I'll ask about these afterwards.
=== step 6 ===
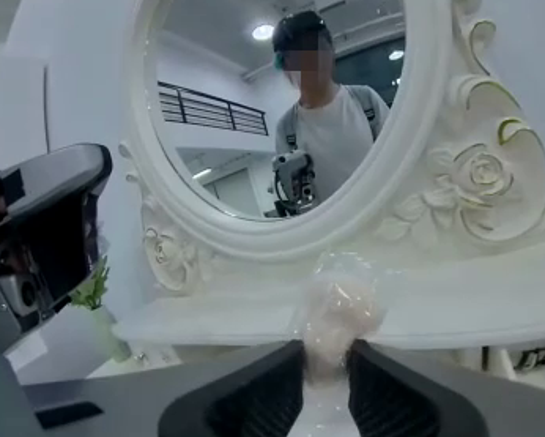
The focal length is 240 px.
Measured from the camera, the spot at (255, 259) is 349 mm away.
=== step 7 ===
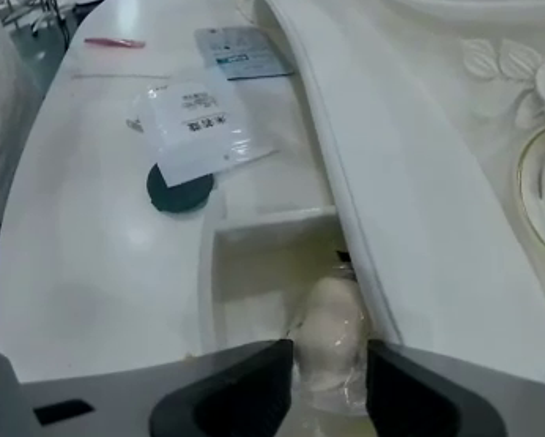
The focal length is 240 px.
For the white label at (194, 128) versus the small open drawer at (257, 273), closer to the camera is the small open drawer.
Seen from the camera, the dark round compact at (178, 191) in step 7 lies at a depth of 198 mm.
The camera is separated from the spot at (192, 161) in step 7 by 208 mm.
